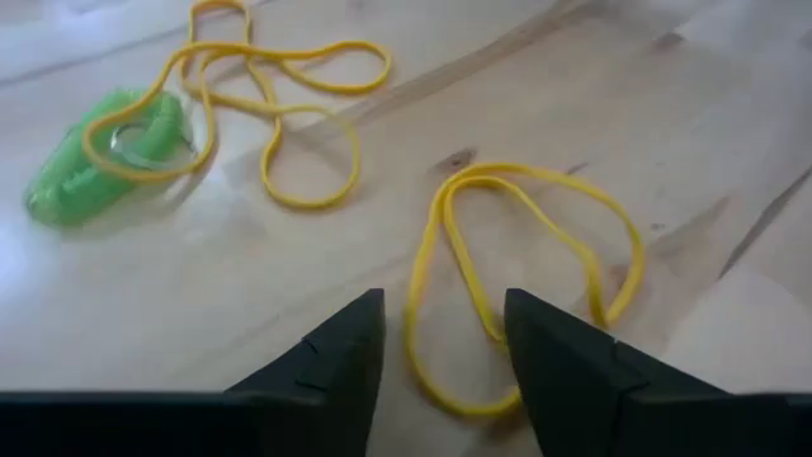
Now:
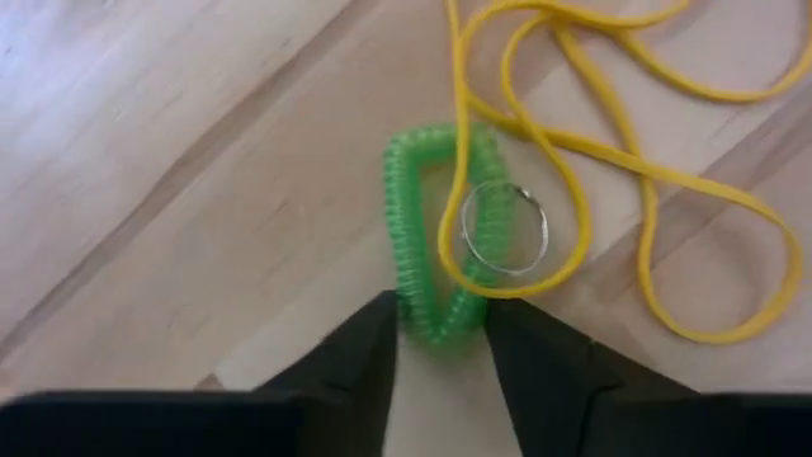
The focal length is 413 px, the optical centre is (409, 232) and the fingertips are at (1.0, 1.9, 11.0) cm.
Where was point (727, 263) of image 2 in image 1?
[327, 165]
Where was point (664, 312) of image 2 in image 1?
[270, 184]
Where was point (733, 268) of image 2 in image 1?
[331, 167]
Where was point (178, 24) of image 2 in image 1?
out of view
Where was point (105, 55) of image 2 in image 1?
out of view
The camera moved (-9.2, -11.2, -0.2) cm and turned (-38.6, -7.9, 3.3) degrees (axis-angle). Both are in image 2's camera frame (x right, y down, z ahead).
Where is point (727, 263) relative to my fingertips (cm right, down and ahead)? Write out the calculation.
Same point in image 1: (327, 165)
Lens distortion: small
With the camera's turn undone = (327, 165) rotated by (38.6, 7.9, -3.3) degrees = (348, -210)
Parallax in y = -210 − 263 = -473 px
Pixels from centre = -210 − 232 = -442 px
Depth = (focal length × move down − pixels from centre × move ahead) ÷ parallax = (413 × (-11.2) − (-442) × (-0.2)) ÷ (-473) = (-4625.6 − 88.4) ÷ (-473) = -4714 ÷ (-473) = 10.0 cm
Right of the camera = (x − centre x) × depth ÷ focal length = (727 − 409) × 10.0 ÷ 413 = 7.7 cm
Down from the camera = (y − centre y) × depth ÷ focal length = (263 − 232) × 10.0 ÷ 413 = 0.8 cm
Offset = (right, down, depth) − fingertips = (7.7, 0.8, 10.0) − (1.0, 1.9, 11.0) = (6.7, -1.1, -1.0) cm
If I closed now, would that point be between the fingertips? no
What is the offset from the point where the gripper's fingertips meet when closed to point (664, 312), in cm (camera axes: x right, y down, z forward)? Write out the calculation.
Same point in image 1: (270, 184)
Lens distortion: small
With the camera's turn undone = (270, 184) rotated by (38.6, 7.9, -3.3) degrees = (279, -161)
Parallax in y = -161 − 312 = -473 px
Pixels from centre = -161 − 232 = -393 px
Depth = (focal length × move down − pixels from centre × move ahead) ÷ parallax = (413 × (-11.2) − (-393) × (-0.2)) ÷ (-473) = (-4625.6 − 78.6) ÷ (-473) = -4704.2 ÷ (-473) = 9.9 cm
Right of the camera = (x − centre x) × depth ÷ focal length = (664 − 409) × 9.9 ÷ 413 = 6.1 cm
Down from the camera = (y − centre y) × depth ÷ focal length = (312 − 232) × 9.9 ÷ 413 = 1.9 cm
Offset = (right, down, depth) − fingertips = (6.1, 1.9, 9.9) − (1.0, 1.9, 11.0) = (5.1, 0.0, -1.1) cm
If I closed now, would that point be between the fingertips? no
